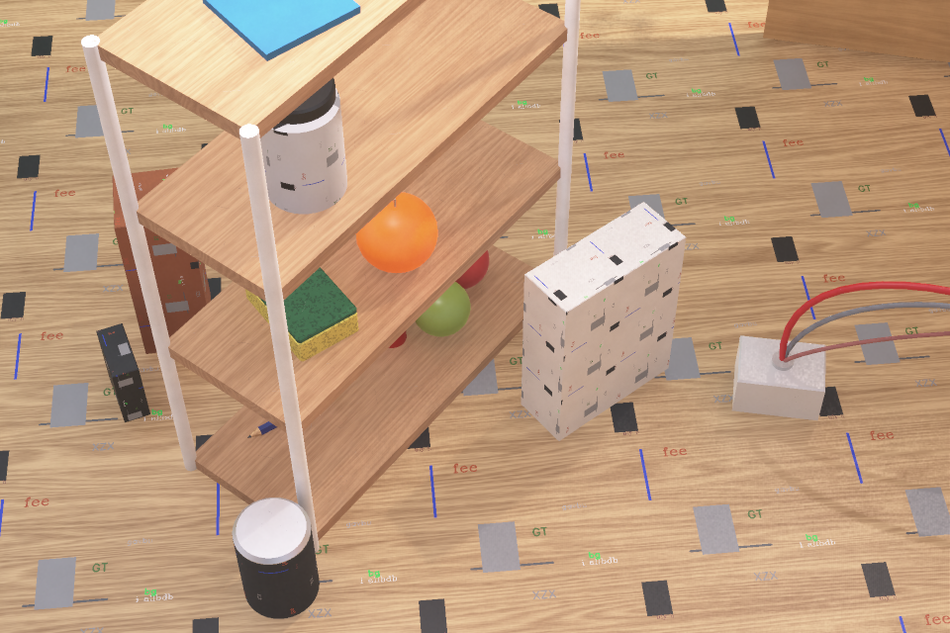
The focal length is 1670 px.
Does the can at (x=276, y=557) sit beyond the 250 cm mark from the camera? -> no
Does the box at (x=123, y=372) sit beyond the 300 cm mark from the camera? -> no
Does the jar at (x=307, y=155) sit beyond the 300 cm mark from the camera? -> no
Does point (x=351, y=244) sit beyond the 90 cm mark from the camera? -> yes
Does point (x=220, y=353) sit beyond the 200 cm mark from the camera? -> no
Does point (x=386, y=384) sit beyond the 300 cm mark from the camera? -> no
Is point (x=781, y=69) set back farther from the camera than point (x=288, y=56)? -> yes
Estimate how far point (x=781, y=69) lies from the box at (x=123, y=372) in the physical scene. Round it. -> It comes to 93 cm.
